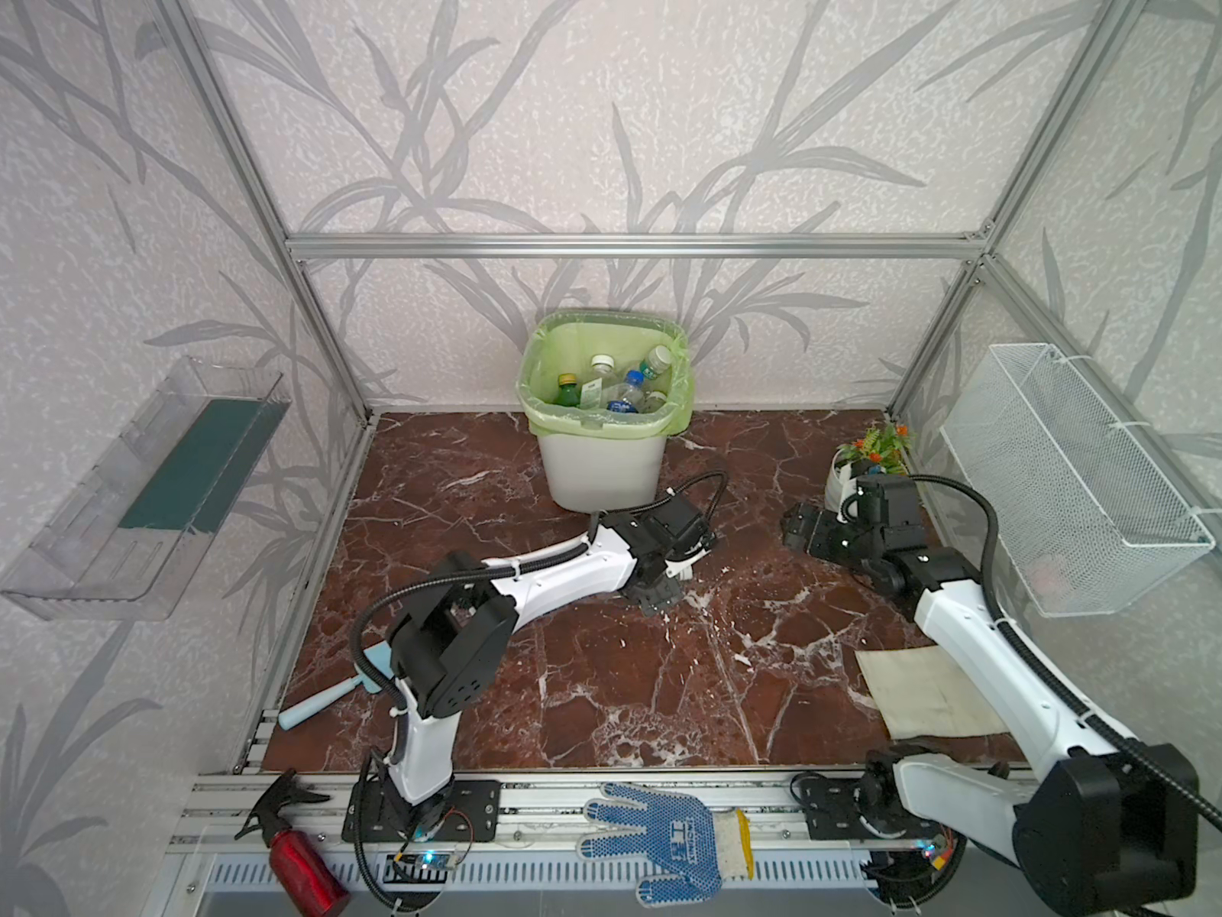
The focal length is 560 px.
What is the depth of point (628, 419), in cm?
80.1
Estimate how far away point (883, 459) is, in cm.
95.8
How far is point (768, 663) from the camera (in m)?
0.887
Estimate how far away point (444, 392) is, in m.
1.251
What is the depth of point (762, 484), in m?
1.117
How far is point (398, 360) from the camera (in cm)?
118.3
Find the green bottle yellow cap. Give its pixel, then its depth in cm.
(570, 395), 103.2 cm
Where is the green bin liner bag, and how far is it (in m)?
(556, 343), 0.968 m
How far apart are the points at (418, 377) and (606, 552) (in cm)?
78.4
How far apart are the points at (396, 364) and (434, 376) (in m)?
0.082
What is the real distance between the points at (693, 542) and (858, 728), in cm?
39.5
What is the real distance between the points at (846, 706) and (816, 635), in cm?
11.4
